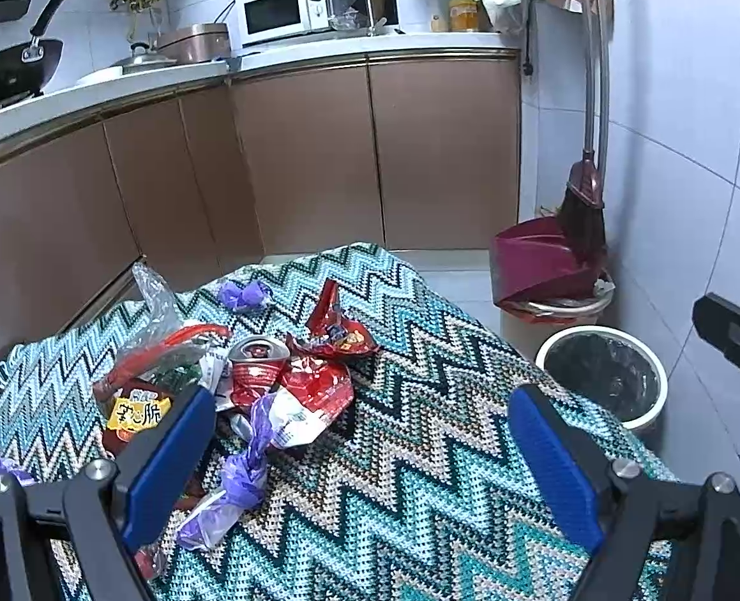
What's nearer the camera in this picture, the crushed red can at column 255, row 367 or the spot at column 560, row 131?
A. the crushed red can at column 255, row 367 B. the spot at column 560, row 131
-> A.
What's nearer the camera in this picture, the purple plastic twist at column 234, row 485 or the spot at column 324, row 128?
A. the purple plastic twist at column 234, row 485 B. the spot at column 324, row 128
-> A.
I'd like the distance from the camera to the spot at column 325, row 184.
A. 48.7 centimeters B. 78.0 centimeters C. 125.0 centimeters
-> C.
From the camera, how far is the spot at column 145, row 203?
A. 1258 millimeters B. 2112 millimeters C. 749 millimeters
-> C.
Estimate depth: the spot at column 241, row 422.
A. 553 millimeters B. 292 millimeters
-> B.
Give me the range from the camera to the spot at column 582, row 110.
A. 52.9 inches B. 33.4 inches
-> B.
